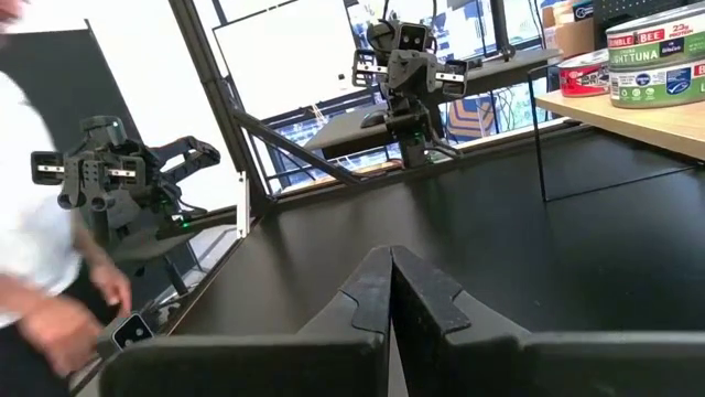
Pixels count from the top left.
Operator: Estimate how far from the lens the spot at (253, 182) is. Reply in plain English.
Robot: Close to 79.0 cm.
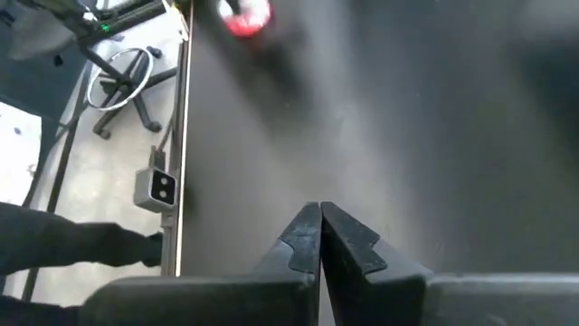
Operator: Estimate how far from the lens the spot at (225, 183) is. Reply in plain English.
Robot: Close to 39.2 cm.
